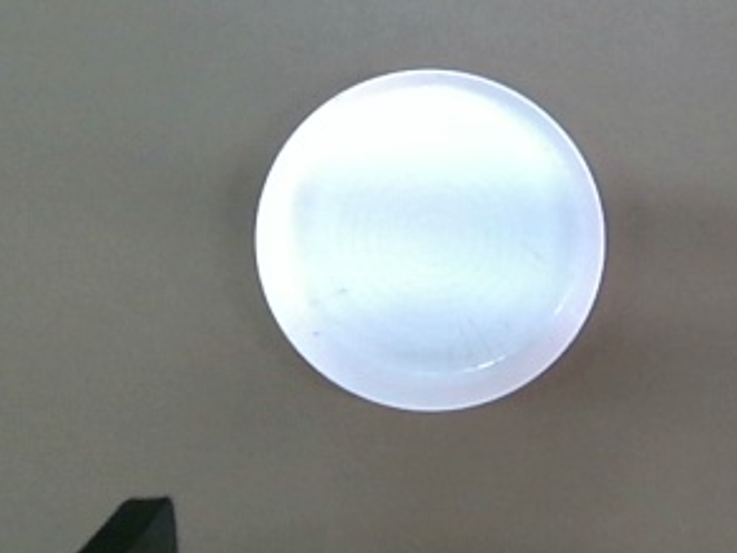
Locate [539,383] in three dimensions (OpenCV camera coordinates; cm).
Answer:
(9.7, 6.0, 54.9)

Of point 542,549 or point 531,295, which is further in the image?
point 542,549

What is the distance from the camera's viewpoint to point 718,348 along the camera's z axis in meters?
0.531

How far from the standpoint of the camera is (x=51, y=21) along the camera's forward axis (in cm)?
53.8

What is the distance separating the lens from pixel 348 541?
0.584m

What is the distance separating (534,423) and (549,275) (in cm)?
8.7

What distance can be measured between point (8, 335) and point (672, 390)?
1.214ft

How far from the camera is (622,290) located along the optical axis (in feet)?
1.741

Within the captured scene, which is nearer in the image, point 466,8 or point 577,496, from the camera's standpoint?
point 466,8

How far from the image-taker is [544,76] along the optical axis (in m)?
0.510

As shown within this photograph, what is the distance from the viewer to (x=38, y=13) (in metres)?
0.538

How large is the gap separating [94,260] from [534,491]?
0.277m

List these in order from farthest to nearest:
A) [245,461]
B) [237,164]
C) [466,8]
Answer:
[245,461] → [237,164] → [466,8]

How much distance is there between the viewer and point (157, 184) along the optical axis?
55.1cm

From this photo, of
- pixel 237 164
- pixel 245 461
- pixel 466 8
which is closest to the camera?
pixel 466 8

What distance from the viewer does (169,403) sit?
0.578 metres

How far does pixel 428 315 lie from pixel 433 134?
10.0 cm

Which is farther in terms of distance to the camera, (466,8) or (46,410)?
(46,410)

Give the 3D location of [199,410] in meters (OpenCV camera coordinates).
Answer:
(-0.091, 0.074, 0.577)

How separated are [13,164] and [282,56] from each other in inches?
6.19

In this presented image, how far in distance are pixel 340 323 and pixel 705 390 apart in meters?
0.208

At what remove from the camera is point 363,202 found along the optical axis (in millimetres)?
534

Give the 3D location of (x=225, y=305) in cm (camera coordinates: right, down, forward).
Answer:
(-7.7, 1.5, 56.1)
